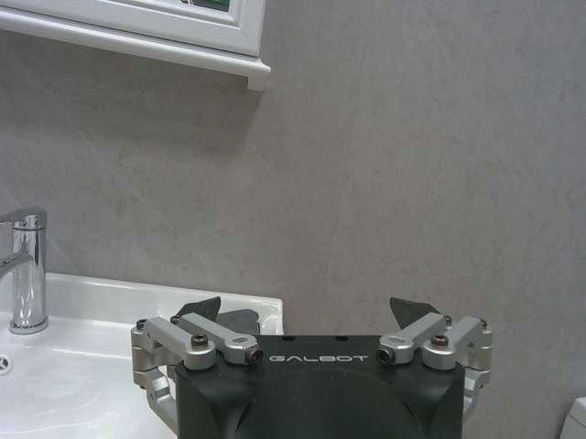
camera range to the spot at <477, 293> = 721 millimeters
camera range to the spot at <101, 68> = 572 millimeters
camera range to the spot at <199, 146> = 612 millimeters
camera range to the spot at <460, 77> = 643 millimeters
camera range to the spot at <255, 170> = 631 millimeters
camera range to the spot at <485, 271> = 714 millimeters
